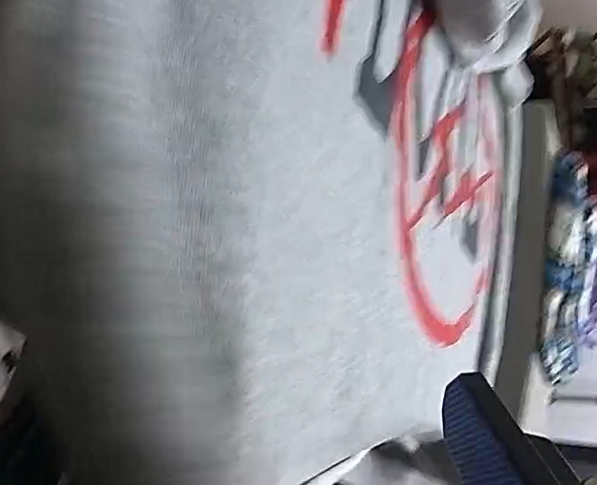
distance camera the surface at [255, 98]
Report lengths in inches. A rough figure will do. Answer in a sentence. The depth at the surface at [255, 98] is 6 in.
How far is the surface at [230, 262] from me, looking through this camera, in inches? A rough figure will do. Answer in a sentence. The distance between the lens and the surface at [230, 262] is 6 in.
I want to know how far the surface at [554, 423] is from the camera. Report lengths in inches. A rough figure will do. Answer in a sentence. In camera coordinates, the surface at [554, 423] has a depth of 45 in.
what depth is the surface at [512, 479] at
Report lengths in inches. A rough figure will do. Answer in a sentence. The photo places the surface at [512, 479] at a depth of 3 in.
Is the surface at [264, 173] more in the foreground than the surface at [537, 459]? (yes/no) no
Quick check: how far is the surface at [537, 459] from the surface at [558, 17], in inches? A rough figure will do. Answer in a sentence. The real-world distance between the surface at [537, 459] and the surface at [558, 17] is approximately 67 in.
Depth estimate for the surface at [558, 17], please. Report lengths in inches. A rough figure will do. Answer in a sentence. The camera sees the surface at [558, 17] at a depth of 57 in.
